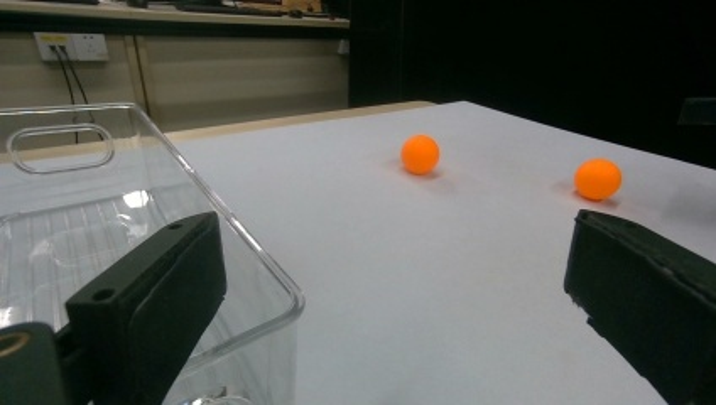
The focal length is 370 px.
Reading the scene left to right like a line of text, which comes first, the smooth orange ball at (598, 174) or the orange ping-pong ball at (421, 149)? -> the orange ping-pong ball
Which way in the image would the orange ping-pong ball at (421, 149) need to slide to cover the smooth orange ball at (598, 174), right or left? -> right
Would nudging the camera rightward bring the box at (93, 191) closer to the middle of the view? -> no
